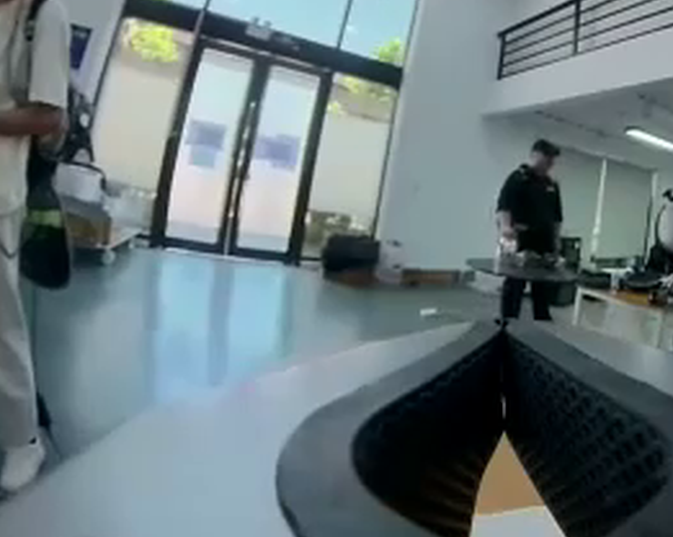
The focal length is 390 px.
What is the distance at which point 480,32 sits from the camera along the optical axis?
4567mm

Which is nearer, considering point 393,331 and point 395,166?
point 393,331

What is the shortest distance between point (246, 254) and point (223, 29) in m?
2.697

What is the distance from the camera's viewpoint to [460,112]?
15.880 ft

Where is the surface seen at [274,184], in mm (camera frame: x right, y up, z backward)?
(-782, 991, -4999)

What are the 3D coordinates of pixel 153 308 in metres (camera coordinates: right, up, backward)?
(-1.348, -0.334, -3.126)

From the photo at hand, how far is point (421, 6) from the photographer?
4405 mm

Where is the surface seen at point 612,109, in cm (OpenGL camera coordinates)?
(342.4, 188.3, -380.9)

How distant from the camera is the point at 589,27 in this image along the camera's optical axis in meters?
3.049

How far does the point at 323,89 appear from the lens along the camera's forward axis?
4738 millimetres

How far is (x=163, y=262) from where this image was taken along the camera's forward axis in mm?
4356

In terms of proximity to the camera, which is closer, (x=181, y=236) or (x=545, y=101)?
(x=545, y=101)

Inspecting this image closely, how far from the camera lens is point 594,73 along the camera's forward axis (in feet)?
9.345

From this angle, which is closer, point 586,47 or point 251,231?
point 586,47

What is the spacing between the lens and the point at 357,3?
4471 millimetres

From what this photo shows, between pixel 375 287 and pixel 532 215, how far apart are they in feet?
7.646

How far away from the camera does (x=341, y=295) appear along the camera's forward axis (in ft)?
14.170

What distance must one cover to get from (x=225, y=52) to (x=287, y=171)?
1.630m

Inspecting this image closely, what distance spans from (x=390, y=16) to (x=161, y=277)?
13.494 ft

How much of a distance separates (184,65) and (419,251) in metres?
3.716

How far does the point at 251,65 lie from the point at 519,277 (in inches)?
158.12
